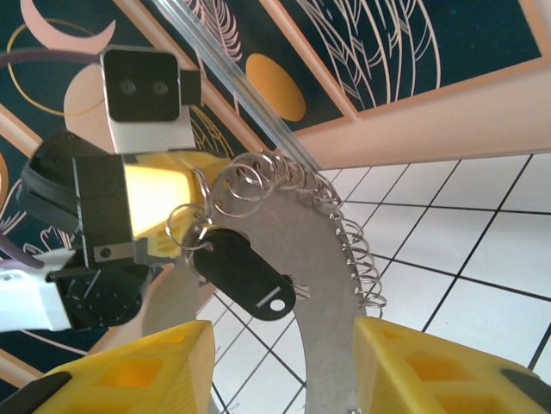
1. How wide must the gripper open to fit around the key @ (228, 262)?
Approximately 21mm.
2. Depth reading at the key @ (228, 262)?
134mm, roughly.
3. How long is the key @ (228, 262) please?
It comes to about 46mm.
